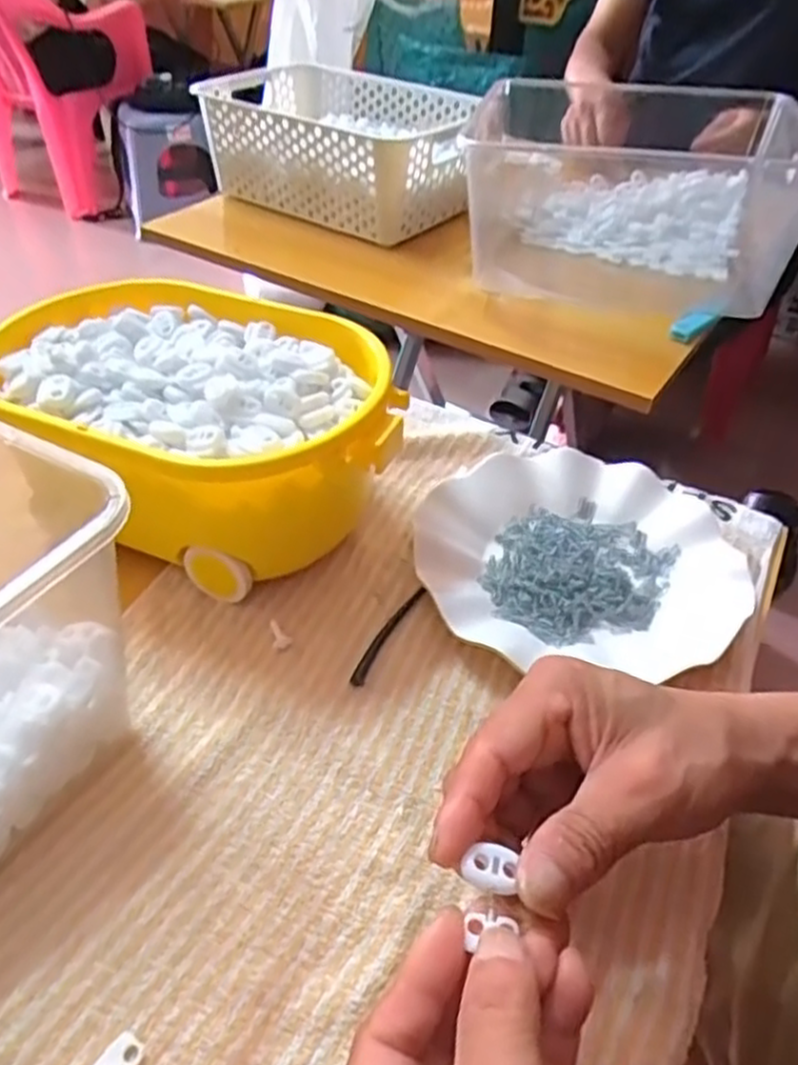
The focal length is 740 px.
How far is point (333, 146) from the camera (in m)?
0.809
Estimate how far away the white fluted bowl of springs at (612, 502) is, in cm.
44.4
